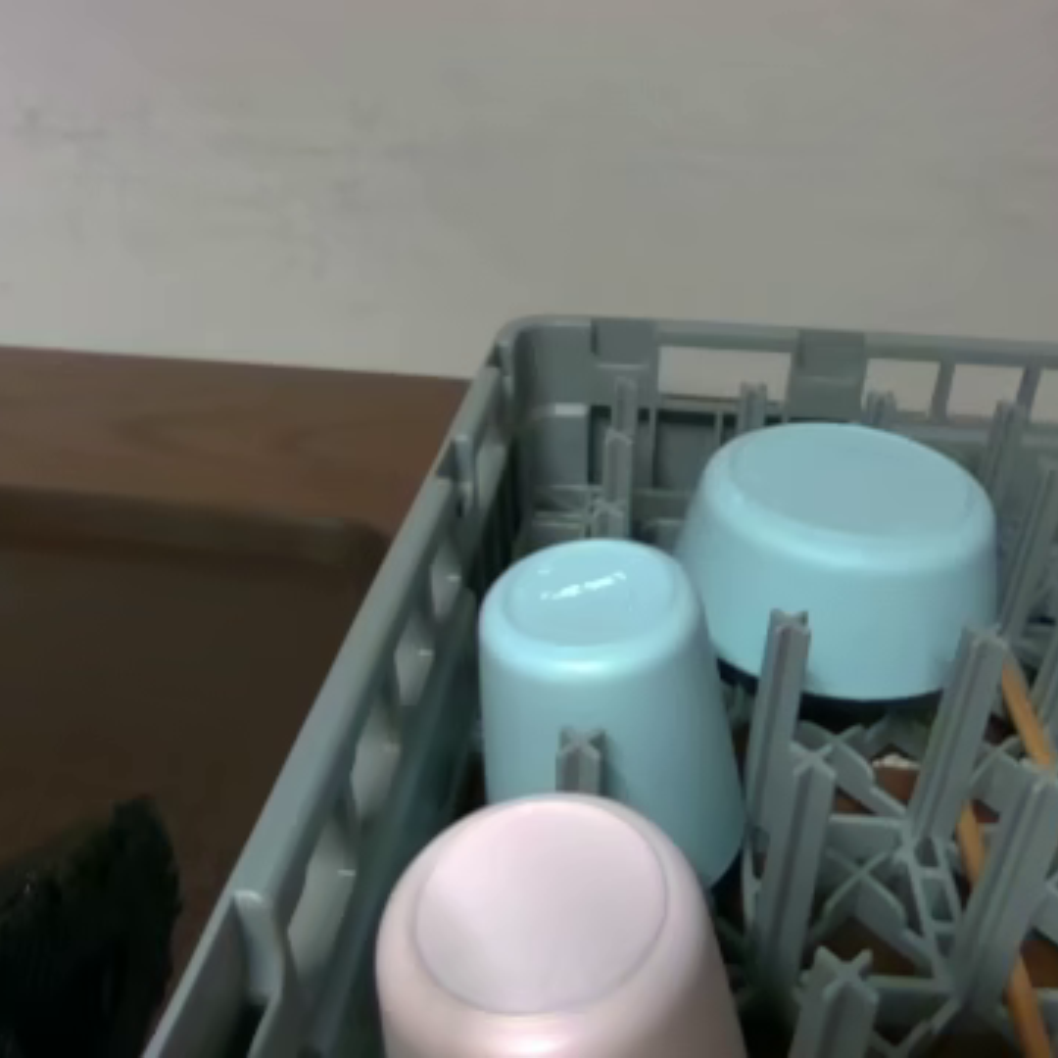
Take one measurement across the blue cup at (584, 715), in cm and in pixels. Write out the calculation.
Actual span ≈ 6.2 cm
Opposite edges: (482, 722), (723, 707)
Span in the image = sqrt((723 - 482)^2 + (722 - 707)^2) = 241 px
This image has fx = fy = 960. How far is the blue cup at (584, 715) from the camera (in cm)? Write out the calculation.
Depth = focal length * actual span / span in the image = 960 * 6.2 / 241 = 24.7 cm
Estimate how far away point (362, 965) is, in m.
0.214
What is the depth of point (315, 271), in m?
0.601
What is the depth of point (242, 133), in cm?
56.4
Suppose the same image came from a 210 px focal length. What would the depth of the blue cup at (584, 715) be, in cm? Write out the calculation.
Depth = focal length * actual span / span in the image = 210 * 6.2 / 241 = 5.4 cm
